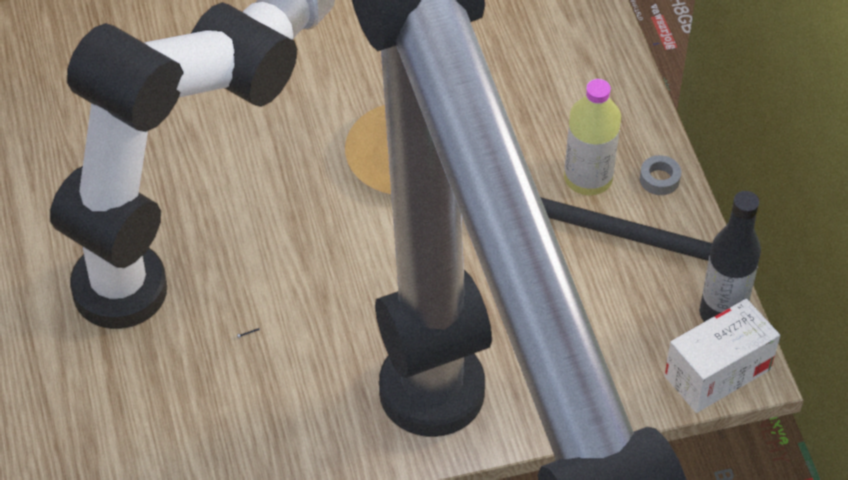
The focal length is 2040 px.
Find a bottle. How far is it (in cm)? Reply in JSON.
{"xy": [732, 259], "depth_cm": 247.8}
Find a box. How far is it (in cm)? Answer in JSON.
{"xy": [721, 355], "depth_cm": 247.8}
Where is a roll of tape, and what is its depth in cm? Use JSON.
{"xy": [662, 166], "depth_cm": 274.2}
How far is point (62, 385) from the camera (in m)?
2.538
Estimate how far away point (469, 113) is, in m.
1.948
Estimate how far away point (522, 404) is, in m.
2.525
